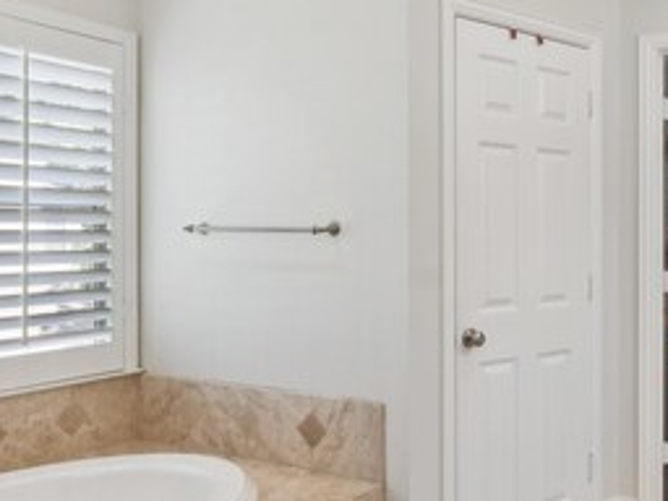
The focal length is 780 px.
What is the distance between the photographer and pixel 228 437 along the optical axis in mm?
2933

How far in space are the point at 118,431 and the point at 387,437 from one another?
1165 mm

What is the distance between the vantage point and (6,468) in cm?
284

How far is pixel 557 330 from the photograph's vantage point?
280 centimetres

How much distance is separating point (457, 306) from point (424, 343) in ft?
0.60

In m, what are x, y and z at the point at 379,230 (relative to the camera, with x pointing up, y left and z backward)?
(0.06, -0.16, -2.50)

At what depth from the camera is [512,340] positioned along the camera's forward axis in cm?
269

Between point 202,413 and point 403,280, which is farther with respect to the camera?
point 202,413

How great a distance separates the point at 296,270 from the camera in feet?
8.92

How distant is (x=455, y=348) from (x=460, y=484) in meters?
0.46

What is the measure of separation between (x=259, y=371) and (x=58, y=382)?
712 millimetres

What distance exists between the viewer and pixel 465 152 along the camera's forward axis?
8.42 ft

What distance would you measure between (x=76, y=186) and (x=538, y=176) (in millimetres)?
1663

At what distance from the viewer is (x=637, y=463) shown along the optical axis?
2.94m

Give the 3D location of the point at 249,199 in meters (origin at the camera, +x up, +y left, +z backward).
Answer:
(0.18, 0.28, -2.85)

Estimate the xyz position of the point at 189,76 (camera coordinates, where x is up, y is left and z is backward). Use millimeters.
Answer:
(645, 512, -3038)

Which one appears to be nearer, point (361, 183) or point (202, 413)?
point (361, 183)

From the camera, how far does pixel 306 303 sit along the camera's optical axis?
2700 millimetres

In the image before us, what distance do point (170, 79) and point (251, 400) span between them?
4.07ft

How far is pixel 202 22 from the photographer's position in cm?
300
